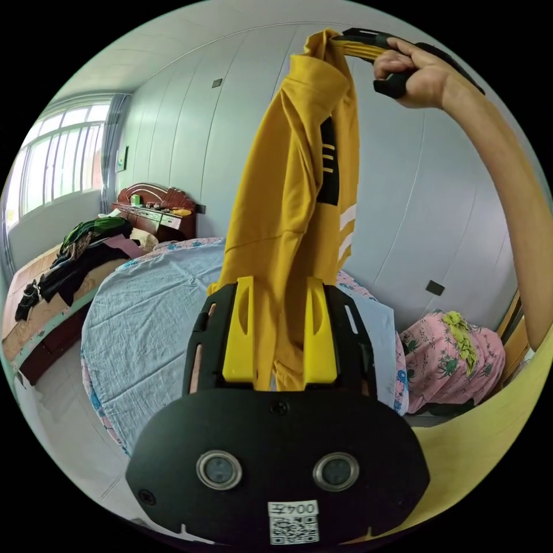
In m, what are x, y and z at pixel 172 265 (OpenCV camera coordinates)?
(-0.581, -0.087, 0.784)

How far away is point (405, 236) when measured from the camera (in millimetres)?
1006

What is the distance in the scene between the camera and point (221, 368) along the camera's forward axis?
62mm

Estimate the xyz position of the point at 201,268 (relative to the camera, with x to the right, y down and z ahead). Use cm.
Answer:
(-41.3, -6.7, 82.6)

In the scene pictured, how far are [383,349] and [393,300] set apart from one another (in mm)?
920

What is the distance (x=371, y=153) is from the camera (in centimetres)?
85.3

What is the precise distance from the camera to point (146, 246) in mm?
1483

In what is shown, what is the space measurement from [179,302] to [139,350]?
256mm

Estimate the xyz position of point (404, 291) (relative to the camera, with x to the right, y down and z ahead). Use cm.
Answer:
(111.7, 8.8, 117.8)

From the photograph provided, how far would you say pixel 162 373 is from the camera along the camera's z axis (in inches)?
13.20

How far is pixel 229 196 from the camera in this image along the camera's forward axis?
1.424m

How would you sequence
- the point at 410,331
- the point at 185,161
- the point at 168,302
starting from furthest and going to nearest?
the point at 185,161, the point at 410,331, the point at 168,302

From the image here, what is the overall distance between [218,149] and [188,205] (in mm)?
696

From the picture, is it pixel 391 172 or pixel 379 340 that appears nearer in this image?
pixel 379 340

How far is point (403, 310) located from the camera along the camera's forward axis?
1.247 metres

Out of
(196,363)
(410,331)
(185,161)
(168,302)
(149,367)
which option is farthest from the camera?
(185,161)

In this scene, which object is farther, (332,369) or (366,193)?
(366,193)

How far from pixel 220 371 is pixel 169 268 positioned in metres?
0.892

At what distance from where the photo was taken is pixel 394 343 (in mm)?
605

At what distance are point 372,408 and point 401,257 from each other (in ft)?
4.722

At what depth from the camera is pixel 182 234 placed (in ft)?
5.278

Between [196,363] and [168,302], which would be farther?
[168,302]

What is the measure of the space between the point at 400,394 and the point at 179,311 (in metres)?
0.870
